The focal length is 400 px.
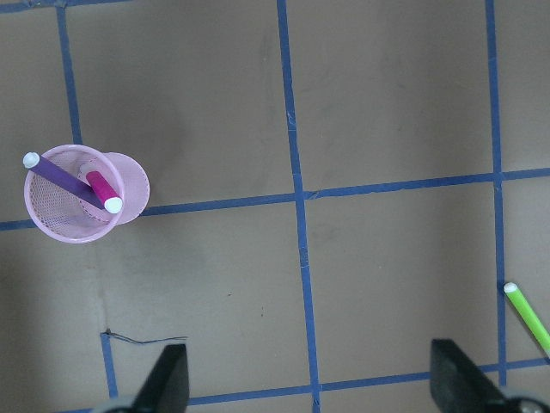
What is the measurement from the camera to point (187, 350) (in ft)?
1.592

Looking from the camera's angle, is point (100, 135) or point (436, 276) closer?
point (100, 135)

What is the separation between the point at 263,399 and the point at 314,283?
0.160 m

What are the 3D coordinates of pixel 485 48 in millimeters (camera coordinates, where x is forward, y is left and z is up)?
(460, -240, 182)

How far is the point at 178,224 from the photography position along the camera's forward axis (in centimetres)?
46.8

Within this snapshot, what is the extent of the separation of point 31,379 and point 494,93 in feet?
2.133

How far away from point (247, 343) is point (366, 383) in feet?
0.517

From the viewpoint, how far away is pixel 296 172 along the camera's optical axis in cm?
46.7

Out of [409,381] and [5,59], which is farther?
[409,381]

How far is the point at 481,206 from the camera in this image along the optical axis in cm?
47.9

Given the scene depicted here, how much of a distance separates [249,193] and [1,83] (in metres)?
0.303

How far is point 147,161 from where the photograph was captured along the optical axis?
0.459 m

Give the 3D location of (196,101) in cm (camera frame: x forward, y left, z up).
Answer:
(45.4, 9.1, 11.9)

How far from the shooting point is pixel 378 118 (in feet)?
1.522

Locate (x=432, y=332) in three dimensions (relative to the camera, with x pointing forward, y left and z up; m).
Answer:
(0.494, -0.193, -0.156)

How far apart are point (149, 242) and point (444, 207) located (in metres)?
0.352

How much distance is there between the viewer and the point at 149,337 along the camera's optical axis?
0.482 m

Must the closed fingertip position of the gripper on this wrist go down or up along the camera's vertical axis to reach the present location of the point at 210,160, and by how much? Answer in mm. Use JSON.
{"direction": "up", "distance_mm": 111}

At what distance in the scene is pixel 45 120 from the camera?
1.477ft

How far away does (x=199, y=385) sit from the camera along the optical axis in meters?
0.491

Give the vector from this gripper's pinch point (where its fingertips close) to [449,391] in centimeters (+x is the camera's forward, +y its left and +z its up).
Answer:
(-3.2, -4.4, -0.1)

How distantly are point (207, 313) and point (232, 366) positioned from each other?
7.3cm

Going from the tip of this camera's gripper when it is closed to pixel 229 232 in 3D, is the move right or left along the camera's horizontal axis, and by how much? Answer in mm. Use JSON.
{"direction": "left", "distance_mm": 67}

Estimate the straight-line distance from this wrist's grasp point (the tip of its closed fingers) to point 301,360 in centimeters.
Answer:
35.7
